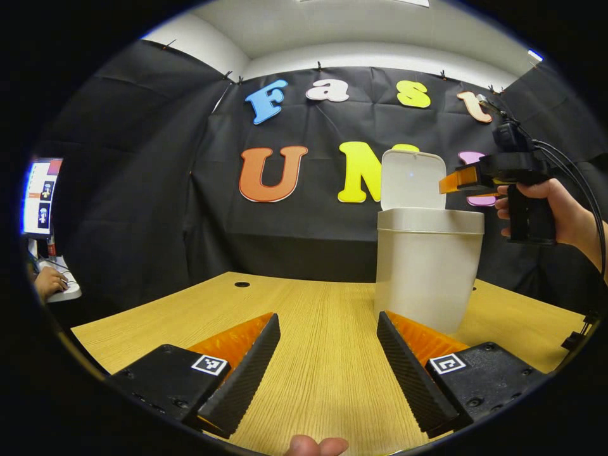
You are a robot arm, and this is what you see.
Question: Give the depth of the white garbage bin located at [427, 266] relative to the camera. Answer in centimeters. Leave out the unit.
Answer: 27.4

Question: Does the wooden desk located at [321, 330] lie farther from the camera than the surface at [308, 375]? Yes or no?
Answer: yes

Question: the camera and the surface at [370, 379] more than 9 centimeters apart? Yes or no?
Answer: yes

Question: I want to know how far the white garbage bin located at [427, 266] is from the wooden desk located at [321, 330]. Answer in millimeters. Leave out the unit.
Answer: 247

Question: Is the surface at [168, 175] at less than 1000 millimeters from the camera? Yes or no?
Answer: yes

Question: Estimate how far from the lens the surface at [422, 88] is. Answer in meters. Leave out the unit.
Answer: 0.668

